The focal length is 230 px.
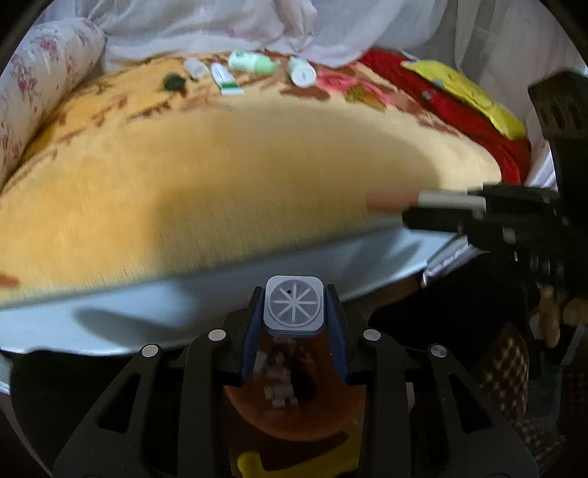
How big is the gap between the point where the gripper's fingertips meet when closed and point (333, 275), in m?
0.267

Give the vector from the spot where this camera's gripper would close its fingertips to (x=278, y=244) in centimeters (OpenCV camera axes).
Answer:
(-1.3, -3.1, 4.0)

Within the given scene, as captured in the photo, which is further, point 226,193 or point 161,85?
point 161,85

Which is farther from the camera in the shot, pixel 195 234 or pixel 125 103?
pixel 125 103

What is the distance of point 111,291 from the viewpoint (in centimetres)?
13.0

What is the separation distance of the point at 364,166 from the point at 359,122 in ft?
0.305

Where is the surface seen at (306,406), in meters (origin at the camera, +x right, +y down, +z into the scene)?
(0.023, 0.384, 0.413)

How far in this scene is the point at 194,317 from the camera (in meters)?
0.309

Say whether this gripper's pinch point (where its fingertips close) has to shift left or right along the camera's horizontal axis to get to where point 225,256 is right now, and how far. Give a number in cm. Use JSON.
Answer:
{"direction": "left", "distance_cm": 5.0}

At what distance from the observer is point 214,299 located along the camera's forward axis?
279mm

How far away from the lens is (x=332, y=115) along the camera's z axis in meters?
0.229

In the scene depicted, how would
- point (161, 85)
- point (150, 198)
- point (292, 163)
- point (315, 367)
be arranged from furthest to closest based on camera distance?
point (315, 367), point (161, 85), point (292, 163), point (150, 198)

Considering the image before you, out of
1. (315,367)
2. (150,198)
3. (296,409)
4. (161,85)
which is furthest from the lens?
(315,367)

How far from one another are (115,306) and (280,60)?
2.109ft

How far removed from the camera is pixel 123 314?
23.1 cm

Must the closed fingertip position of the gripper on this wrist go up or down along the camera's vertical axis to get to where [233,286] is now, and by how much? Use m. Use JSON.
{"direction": "down", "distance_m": 0.024}

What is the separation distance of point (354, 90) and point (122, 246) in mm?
483

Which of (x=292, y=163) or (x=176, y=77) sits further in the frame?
(x=176, y=77)

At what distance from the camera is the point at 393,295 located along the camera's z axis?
64.1 cm

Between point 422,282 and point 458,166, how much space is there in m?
0.581

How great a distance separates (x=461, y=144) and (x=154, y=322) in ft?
1.859

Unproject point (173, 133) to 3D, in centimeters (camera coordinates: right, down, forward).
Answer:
(-10.6, -9.1, 16.0)

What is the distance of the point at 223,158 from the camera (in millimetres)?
145

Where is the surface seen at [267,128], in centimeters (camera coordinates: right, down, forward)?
(-2.3, -9.1, 17.1)

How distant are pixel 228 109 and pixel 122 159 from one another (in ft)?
0.403

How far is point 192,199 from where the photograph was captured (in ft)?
0.434

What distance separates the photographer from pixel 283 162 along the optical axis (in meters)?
0.154
